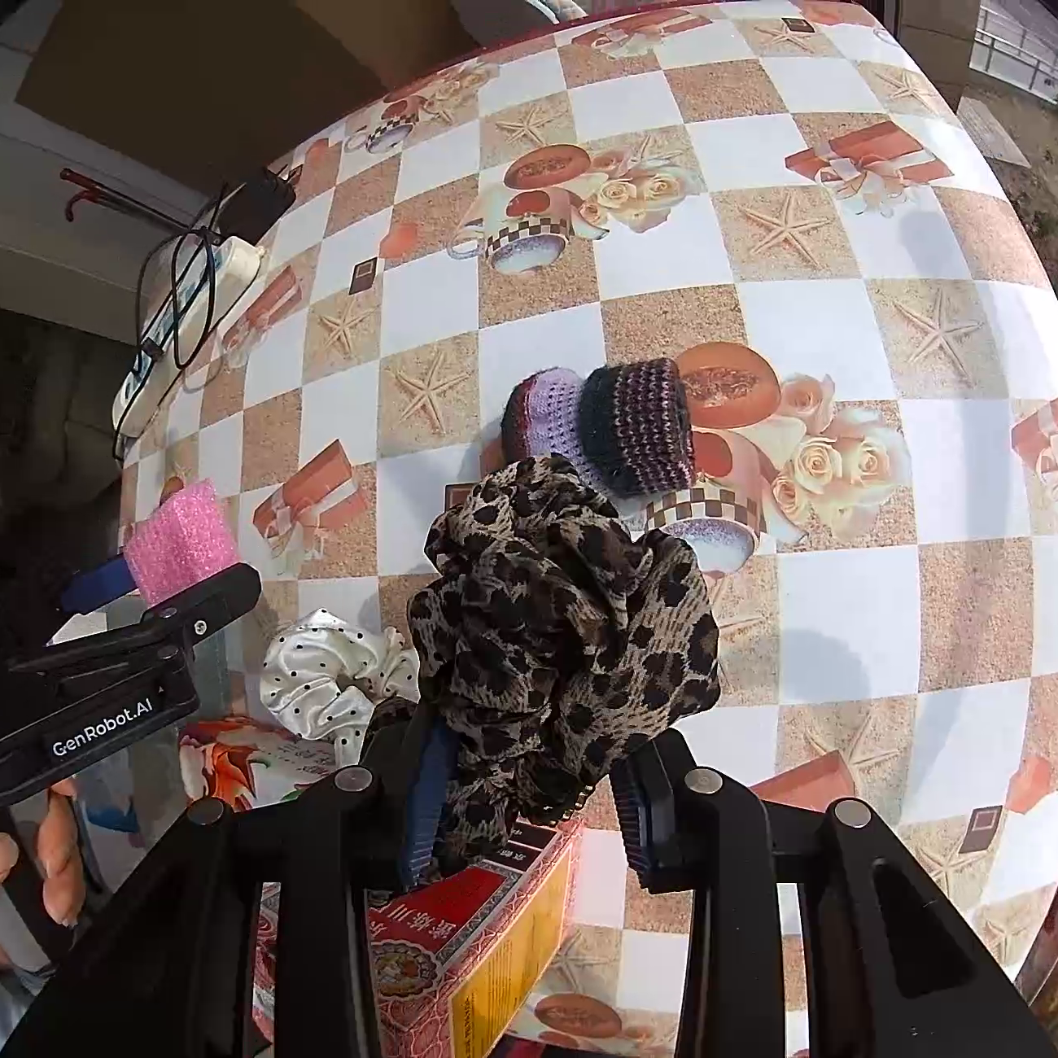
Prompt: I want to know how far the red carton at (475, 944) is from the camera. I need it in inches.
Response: 4.8 in

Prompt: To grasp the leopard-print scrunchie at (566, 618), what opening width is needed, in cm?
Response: 5.9 cm

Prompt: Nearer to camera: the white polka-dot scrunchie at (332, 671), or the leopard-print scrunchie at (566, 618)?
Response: The leopard-print scrunchie

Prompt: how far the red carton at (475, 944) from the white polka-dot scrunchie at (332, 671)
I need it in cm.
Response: 13.3 cm

